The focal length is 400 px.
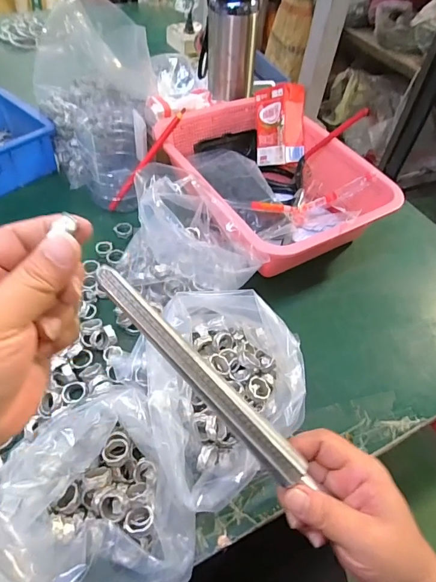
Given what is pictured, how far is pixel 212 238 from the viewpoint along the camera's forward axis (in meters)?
0.477

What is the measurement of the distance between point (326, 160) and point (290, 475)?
44.8 cm

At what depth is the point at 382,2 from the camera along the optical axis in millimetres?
1527

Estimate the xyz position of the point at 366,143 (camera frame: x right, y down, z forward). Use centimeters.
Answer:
(65.7, -64.9, 178.6)

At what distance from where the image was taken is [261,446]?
0.826ft

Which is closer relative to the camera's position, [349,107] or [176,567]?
[176,567]

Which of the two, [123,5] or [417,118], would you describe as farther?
[417,118]

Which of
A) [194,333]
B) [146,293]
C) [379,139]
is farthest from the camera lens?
[379,139]

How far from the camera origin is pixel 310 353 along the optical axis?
43.1 cm

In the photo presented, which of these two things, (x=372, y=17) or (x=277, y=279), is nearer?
(x=277, y=279)

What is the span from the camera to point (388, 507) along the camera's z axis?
0.849 feet

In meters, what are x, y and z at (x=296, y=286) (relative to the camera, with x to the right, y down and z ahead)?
(0.098, -0.006, 0.500)

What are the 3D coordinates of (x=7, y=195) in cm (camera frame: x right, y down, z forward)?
(-30.5, -13.8, 58.5)

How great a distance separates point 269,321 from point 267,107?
0.398 meters

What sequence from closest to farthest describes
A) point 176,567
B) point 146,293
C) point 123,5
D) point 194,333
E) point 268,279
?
point 176,567
point 194,333
point 146,293
point 268,279
point 123,5

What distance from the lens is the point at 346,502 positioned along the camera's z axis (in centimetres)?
26.7

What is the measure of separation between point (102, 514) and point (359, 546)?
180 millimetres

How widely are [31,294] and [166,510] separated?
0.212 metres

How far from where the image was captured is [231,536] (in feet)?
1.078

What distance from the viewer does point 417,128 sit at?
58.44 inches

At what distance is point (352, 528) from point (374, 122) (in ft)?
6.167

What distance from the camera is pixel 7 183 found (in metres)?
0.564

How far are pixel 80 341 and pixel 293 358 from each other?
0.228 meters
